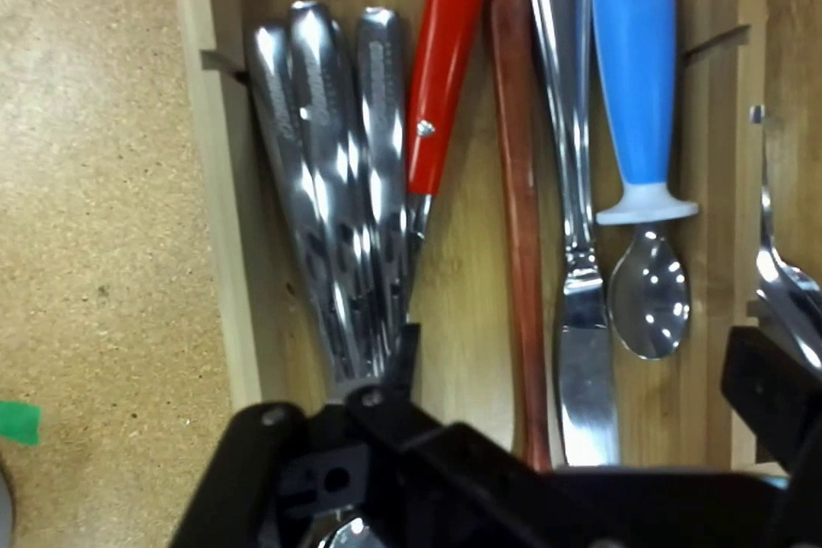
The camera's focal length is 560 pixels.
**I need the length of the large shiny metal spoon at (646, 288). Answer in a sentence.**
The length of the large shiny metal spoon at (646, 288) is about 4.2 cm.

**I need the actual distance from the knife at (585, 428) to the brown stick at (511, 23), not the on-screen one. Answer in a sentence.**
Measured in 3D, the distance from the knife at (585, 428) to the brown stick at (511, 23) is 12.6 cm.

**What would you say the width of the large shiny metal spoon at (646, 288) is? Answer in a sentence.**
A grasp on the large shiny metal spoon at (646, 288) requires a jaw opening of about 2.4 cm.

